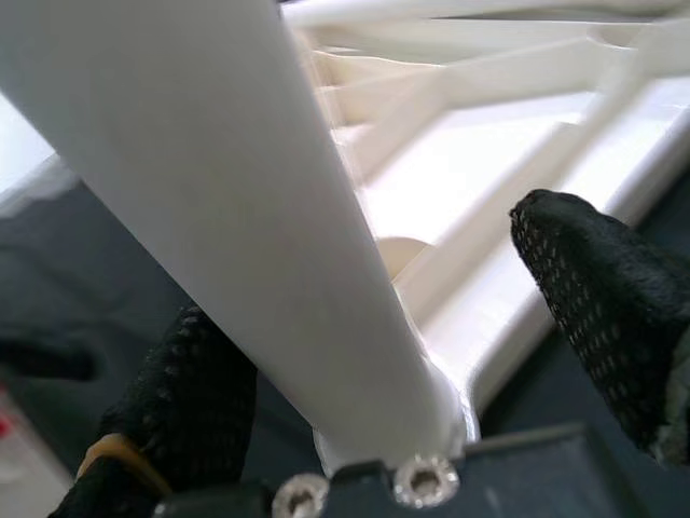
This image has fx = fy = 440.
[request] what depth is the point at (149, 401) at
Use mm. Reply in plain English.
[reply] The estimated depth of the point at (149, 401) from the camera is 62 mm.
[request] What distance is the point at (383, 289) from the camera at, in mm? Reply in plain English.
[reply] From the viewpoint of this photo, the point at (383, 289) is 75 mm away.
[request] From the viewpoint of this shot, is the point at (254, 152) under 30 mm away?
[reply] No
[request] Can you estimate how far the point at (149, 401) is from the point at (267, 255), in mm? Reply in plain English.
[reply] From the point at (267, 255) to the point at (149, 401) it is 27 mm.
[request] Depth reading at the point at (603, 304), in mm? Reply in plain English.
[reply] Along the camera's viewing axis, the point at (603, 304) is 68 mm out.
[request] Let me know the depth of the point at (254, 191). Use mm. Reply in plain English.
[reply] From the viewpoint of this photo, the point at (254, 191) is 61 mm away.
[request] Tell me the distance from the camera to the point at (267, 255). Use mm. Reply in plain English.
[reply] Seen from the camera, the point at (267, 255) lies at a depth of 62 mm.
